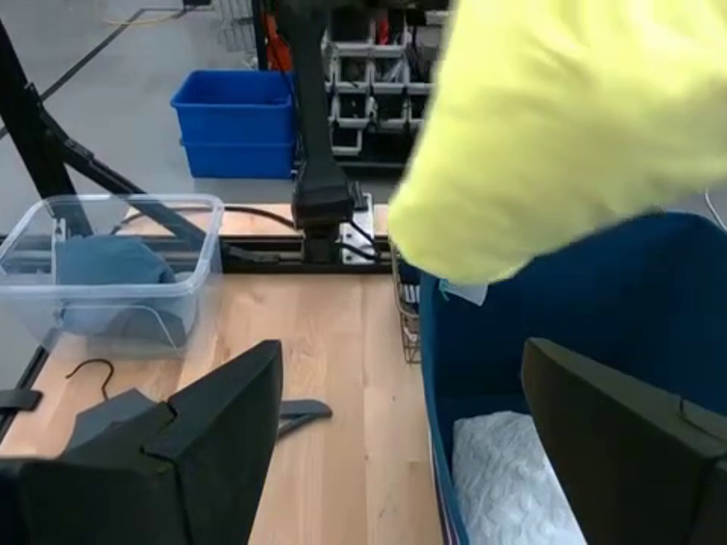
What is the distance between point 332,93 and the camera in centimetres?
228.0

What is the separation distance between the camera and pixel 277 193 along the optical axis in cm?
243.1

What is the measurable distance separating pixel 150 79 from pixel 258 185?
1.550 metres

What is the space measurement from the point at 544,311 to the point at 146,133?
280.4cm

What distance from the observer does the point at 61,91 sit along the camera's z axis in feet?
10.448

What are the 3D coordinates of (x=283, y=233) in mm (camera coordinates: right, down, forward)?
(-137, -66, 837)

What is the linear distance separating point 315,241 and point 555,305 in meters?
0.380

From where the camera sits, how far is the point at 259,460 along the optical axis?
0.089 meters

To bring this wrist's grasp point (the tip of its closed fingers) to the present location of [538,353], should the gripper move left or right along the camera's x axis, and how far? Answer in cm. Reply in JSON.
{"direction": "right", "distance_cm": 2.7}

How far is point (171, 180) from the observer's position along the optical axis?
7.967 feet

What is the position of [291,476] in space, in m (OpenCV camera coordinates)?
(-0.080, 0.224, 0.535)

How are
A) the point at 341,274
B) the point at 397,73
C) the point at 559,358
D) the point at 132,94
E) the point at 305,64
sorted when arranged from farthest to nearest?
the point at 132,94, the point at 397,73, the point at 341,274, the point at 305,64, the point at 559,358

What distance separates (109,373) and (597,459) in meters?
0.666

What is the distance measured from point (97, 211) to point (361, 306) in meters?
0.395

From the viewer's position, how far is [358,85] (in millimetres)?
2247

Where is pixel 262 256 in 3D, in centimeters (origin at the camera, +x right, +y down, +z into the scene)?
(-16.1, -2.5, 77.8)

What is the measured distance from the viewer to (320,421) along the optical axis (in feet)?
1.919

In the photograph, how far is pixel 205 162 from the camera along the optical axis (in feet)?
8.069

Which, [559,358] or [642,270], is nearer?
[559,358]

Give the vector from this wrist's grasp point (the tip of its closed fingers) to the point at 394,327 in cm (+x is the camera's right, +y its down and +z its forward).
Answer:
(3.5, 6.0, 59.0)

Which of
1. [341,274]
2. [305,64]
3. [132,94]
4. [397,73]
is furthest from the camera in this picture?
[132,94]

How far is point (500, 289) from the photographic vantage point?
19.69 inches

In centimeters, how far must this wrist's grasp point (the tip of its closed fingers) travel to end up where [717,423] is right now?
5.8

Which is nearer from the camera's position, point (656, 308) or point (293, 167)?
point (656, 308)

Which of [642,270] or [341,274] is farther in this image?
[341,274]

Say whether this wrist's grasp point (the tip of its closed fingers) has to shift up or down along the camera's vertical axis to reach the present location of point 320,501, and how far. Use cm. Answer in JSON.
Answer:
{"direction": "down", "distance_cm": 22.4}

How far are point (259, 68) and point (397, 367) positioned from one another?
7.925ft
